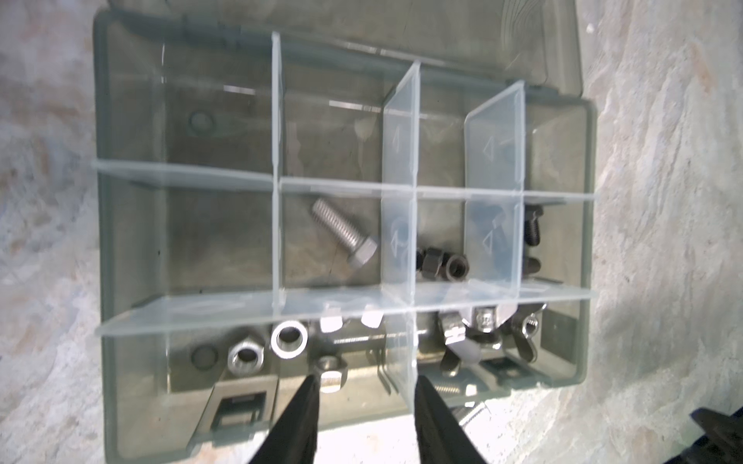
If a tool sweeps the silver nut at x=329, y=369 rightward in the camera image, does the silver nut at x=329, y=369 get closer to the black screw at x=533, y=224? Yes.
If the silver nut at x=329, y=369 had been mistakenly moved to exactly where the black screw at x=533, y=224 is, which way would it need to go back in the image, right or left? Left.
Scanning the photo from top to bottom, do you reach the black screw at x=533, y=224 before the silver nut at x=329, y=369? Yes.
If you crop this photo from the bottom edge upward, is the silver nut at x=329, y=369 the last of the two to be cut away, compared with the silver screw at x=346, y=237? No.
